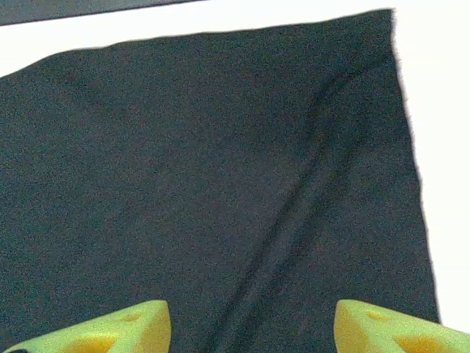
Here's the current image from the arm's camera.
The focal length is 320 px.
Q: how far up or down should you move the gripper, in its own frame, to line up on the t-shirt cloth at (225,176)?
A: down 30 millimeters
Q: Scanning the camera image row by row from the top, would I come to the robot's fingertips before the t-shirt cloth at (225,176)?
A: no
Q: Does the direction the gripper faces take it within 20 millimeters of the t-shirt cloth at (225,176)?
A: no
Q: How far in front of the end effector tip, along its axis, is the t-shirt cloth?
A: roughly 179 millimeters
